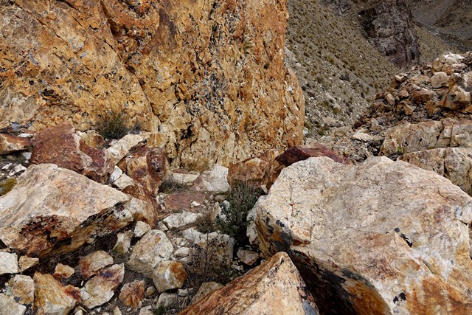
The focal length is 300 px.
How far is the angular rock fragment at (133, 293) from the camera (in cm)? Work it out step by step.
Endpoints: (134, 280), (134, 309)
Actual size ~ 28.1 cm
Size in the image = 309 - 280 = 29 px
Depth = focal length * actual size / size in the image = 300 * 28.1 / 29 = 290.7 cm
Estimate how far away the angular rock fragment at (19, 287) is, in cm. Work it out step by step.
Endpoints: (22, 274), (22, 304)
Actual size ~ 25.2 cm
Size in the image = 304 - 274 = 30 px
Depth = focal length * actual size / size in the image = 300 * 25.2 / 30 = 252.0 cm
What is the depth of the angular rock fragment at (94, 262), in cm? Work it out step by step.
Endpoints: (80, 273), (111, 255)
Actual size ~ 36.8 cm
Size in the image = sqrt((111 - 80)**2 + (273 - 255)**2) = 36 px
Depth = focal length * actual size / size in the image = 300 * 36.8 / 36 = 306.7 cm
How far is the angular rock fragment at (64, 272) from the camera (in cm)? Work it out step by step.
Endpoints: (55, 266), (74, 273)
Actual size ~ 19.6 cm
Size in the image = sqrt((74 - 55)**2 + (273 - 266)**2) = 20 px
Depth = focal length * actual size / size in the image = 300 * 19.6 / 20 = 294.0 cm
